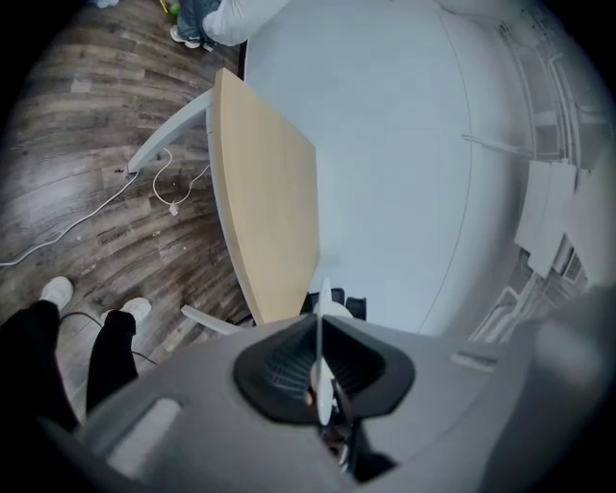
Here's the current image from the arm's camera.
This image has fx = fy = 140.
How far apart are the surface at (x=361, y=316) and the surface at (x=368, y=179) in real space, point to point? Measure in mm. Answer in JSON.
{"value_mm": 1050}
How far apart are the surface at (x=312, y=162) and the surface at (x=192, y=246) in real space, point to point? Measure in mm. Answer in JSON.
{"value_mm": 1019}
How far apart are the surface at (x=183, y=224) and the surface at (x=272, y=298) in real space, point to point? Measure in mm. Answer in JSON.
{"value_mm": 795}
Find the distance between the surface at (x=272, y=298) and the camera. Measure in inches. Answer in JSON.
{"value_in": 19.4}
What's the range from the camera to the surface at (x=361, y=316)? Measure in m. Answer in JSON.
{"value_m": 0.969}
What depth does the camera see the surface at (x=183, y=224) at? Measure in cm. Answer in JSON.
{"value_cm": 75.0}
